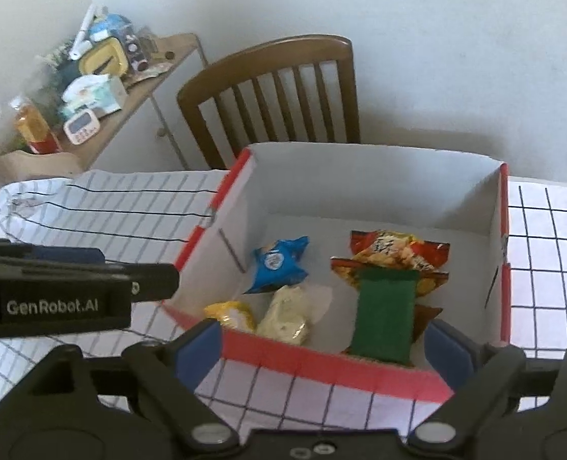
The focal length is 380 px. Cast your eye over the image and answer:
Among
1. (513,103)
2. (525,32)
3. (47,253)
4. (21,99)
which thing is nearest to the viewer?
(47,253)

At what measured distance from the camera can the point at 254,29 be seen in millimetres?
1014

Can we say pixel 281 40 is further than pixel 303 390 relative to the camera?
Yes

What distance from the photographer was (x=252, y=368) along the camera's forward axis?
36.3 centimetres

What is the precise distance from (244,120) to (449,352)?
0.96 meters

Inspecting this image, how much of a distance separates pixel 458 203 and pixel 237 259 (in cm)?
25.2

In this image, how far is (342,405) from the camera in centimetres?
31.5

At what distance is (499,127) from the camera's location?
1046 millimetres

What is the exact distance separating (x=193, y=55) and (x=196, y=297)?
3.076 feet

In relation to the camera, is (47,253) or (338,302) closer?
(47,253)

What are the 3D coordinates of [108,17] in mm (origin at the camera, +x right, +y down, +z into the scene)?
(-571, -666, 969)

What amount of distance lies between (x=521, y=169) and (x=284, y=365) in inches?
47.74

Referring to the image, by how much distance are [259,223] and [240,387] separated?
201 mm

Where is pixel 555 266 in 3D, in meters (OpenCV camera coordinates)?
(0.297, 0.040, 0.338)

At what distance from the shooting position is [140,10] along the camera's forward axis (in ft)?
3.34

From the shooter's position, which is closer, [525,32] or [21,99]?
[21,99]

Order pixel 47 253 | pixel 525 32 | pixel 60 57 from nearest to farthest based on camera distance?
pixel 47 253, pixel 525 32, pixel 60 57

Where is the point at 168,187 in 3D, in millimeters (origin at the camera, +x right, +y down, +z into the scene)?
(-189, -70, 602)

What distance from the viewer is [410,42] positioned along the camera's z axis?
3.050ft

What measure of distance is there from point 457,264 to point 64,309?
14.62 inches

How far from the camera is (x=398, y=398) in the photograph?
30.4cm

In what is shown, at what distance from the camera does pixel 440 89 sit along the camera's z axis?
3.323ft

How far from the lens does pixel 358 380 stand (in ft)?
0.93
